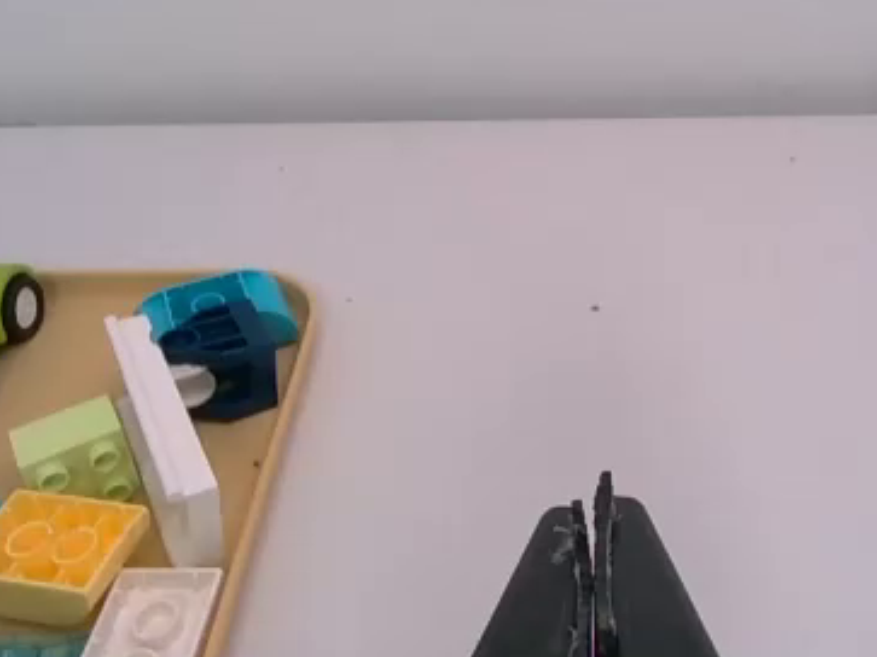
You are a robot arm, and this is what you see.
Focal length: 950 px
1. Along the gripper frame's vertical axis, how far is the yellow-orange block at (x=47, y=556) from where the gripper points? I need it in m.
0.144 m down.
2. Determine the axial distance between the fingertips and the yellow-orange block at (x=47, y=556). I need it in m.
Roughly 0.137 m.
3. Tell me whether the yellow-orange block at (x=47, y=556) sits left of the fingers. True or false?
True
